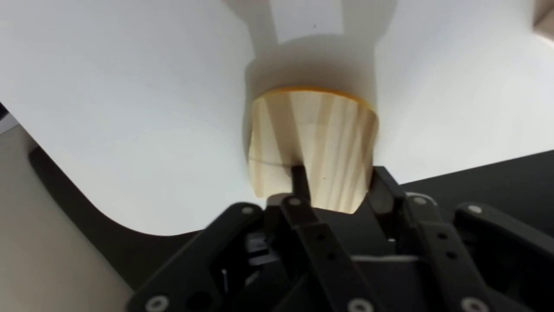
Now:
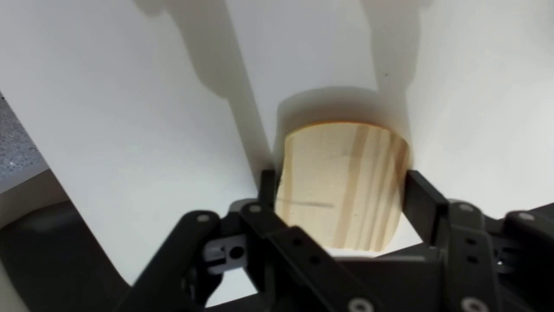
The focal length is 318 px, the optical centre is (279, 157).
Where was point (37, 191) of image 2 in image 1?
hidden
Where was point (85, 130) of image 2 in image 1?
[31, 80]
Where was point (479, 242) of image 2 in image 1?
on the gripper
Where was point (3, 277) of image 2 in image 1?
[41, 190]
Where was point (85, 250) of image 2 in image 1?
hidden
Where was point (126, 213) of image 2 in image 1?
[85, 155]
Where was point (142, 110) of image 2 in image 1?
[76, 61]
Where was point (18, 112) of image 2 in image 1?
out of view
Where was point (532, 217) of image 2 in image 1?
on the gripper
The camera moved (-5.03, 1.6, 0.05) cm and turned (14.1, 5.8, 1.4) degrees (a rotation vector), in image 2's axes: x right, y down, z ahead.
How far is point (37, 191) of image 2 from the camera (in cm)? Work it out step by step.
Match in image 1: hidden, so can't triangulate
Depth ~ 51.4 cm
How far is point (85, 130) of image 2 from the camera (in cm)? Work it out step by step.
Match in image 1: (31, 80)
Lens distortion: small
Without the rotation = (31, 80) rotated by (-14.1, -5.8, -1.4) degrees = (-18, 163)
Parallax in x = -18 - 85 = -103 px
Pixels from centre = -18 - 279 = -297 px
Depth = (focal length * move right - pixels from centre * move ahead) / parallax = (318 * (-5.03) - (-297) * 0.05) / (-103) = (-1599.54 - (-14.85)) / (-103) = -1584.69 / (-103) = 15.4 cm
